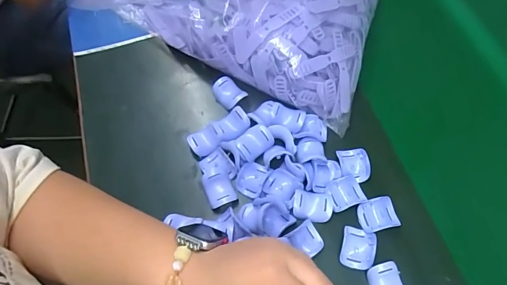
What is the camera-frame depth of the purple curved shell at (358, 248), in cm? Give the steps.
Edges: (361, 229), (355, 269)
Physical size across the line of sight ≈ 3.9 cm
Apparent size = √((361 - 355)² + (269 - 229)²) = 40 px
Focal length ≈ 360 px
Distance from the camera = focal length × physical size / apparent size = 360 × 3.9 / 40 = 35.1 cm
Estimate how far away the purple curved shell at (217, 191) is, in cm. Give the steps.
Edges: (212, 175), (225, 204)
Physical size across the line of sight ≈ 3.3 cm
Apparent size = √((225 - 212)² + (204 - 175)²) = 32 px
Distance from the camera = focal length × physical size / apparent size = 360 × 3.3 / 32 = 37.1 cm
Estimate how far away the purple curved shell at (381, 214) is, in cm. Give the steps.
Edges: (358, 219), (394, 210)
Physical size across the line of sight ≈ 3.8 cm
Apparent size = √((394 - 358)² + (219 - 210)²) = 37 px
Distance from the camera = focal length × physical size / apparent size = 360 × 3.8 / 37 = 37.0 cm
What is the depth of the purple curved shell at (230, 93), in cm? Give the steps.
Edges: (215, 81), (238, 102)
Physical size across the line of sight ≈ 3.7 cm
Apparent size = √((238 - 215)² + (102 - 81)²) = 31 px
Distance from the camera = focal length × physical size / apparent size = 360 × 3.7 / 31 = 43.0 cm
